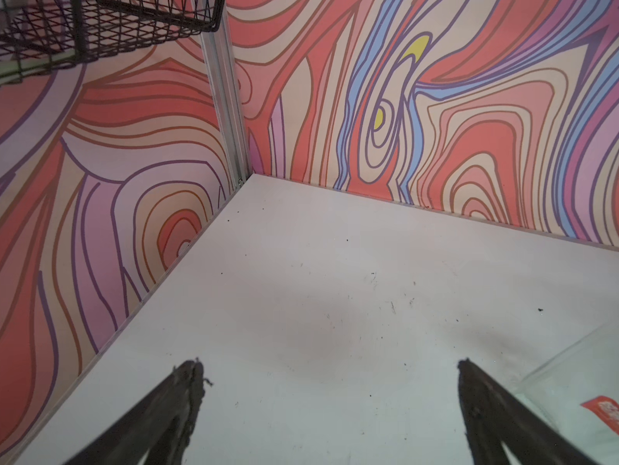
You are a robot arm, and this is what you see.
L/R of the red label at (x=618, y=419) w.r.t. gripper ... right
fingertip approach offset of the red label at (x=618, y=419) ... 3.3 centimeters
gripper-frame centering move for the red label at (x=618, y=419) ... right 18.5 centimeters; down 8.6 centimeters
